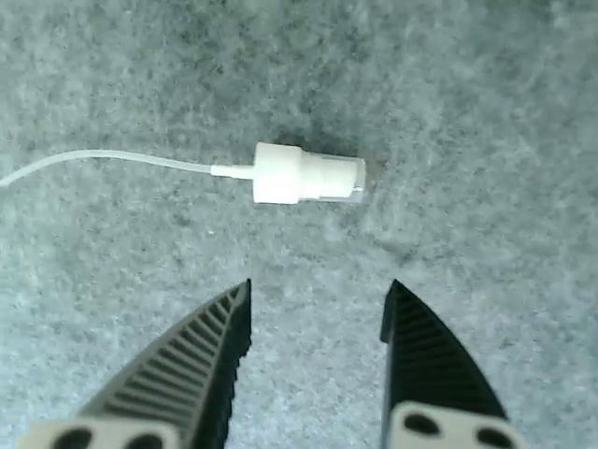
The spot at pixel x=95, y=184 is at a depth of 17.7 cm.
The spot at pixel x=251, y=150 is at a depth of 16.7 cm.
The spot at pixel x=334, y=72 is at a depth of 15.4 cm.
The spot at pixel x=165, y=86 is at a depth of 16.0 cm.
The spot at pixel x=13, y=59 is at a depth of 15.9 cm.
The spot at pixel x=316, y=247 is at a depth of 18.2 cm.
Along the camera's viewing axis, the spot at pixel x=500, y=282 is 18.4 cm out.
